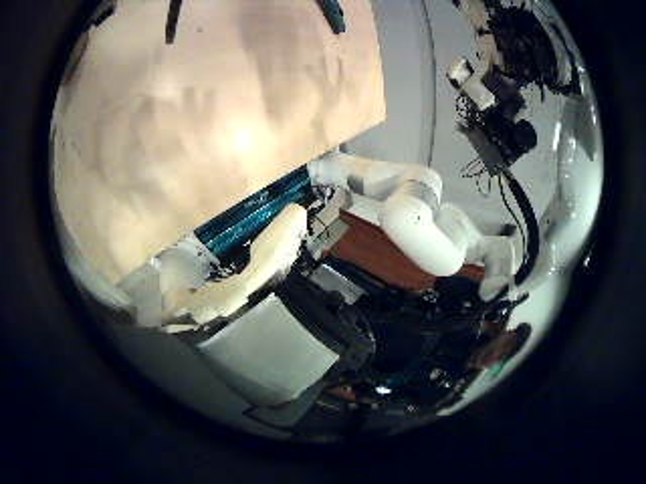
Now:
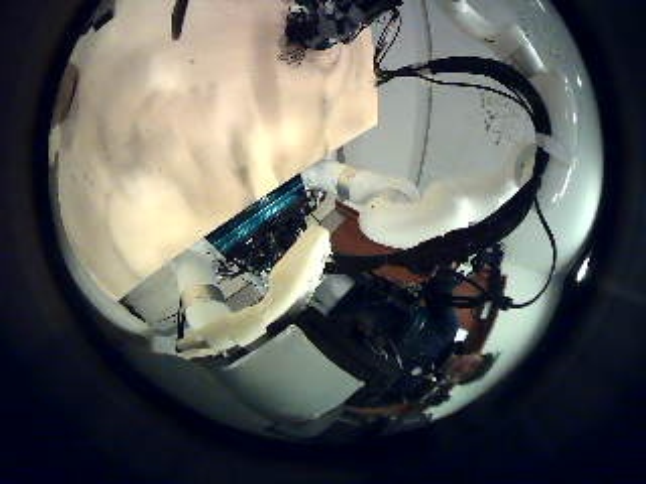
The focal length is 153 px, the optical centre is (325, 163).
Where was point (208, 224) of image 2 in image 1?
[199, 217]
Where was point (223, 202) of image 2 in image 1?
[216, 191]
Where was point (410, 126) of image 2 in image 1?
[414, 127]
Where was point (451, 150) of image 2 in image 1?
[456, 149]
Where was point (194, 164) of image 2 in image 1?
[187, 141]
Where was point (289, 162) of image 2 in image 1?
[294, 150]
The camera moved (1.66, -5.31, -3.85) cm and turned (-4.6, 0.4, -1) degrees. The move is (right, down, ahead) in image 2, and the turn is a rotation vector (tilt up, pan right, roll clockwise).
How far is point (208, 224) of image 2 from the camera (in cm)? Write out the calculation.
Match in image 1: (199, 217)
Lens distortion: too large to triangulate
Depth by eye: about 25.2 cm
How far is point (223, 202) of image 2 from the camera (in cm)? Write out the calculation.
Match in image 1: (216, 191)
Lens distortion: too large to triangulate
Depth by eye: about 26.8 cm
